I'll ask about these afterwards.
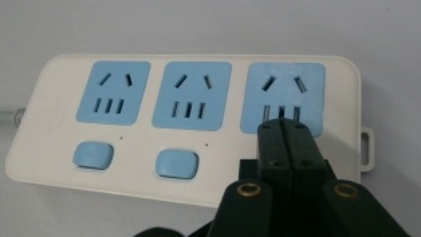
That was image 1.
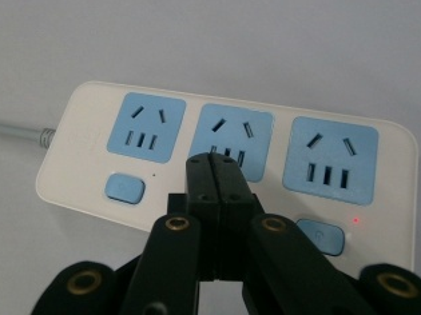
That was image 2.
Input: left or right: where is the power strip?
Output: Right.
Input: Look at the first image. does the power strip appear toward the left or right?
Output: Left.
